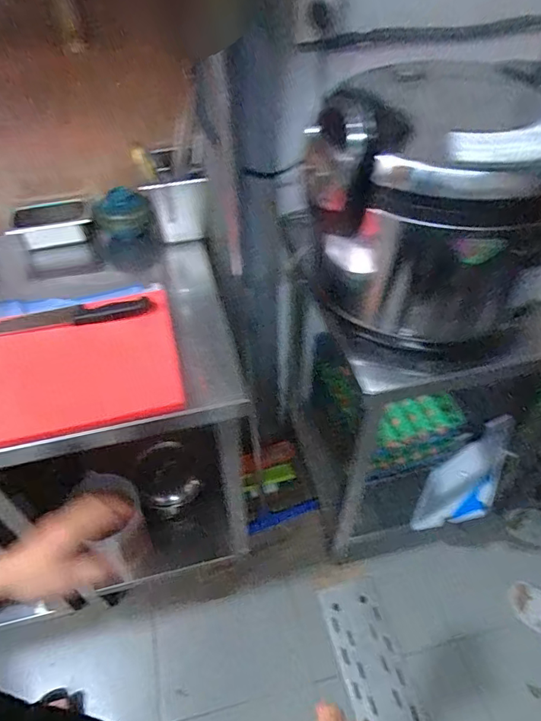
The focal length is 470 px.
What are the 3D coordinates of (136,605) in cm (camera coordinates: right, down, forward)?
(-39.1, 71.4, 131.1)

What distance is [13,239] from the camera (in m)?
0.962

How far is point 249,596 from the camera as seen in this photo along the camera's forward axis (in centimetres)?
135.2

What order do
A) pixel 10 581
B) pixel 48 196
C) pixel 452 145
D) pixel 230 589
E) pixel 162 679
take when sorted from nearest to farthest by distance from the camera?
1. pixel 10 581
2. pixel 452 145
3. pixel 48 196
4. pixel 162 679
5. pixel 230 589

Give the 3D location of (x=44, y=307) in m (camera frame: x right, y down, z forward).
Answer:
(-0.410, -0.094, 0.841)

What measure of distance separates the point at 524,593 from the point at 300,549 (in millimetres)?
637

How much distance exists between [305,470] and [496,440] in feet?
1.816

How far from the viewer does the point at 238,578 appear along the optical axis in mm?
1375

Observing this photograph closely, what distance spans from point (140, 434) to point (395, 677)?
3.351 ft

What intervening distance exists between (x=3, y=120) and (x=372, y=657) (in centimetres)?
158.9

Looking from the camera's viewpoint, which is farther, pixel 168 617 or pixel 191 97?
pixel 168 617

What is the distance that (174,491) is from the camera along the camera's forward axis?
1257mm

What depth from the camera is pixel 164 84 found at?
807 millimetres

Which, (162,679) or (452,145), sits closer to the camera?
(452,145)

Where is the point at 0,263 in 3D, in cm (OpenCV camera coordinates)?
(-57.5, -20.4, 98.9)

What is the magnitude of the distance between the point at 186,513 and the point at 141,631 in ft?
1.265

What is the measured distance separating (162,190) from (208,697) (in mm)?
1250

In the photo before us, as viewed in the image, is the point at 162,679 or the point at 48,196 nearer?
the point at 48,196

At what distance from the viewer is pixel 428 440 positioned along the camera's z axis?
1302mm

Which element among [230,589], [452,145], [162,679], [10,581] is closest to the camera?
[10,581]

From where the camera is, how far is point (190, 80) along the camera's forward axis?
31.64 inches

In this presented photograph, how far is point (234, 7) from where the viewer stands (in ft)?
2.142

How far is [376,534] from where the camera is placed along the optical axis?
4.471ft
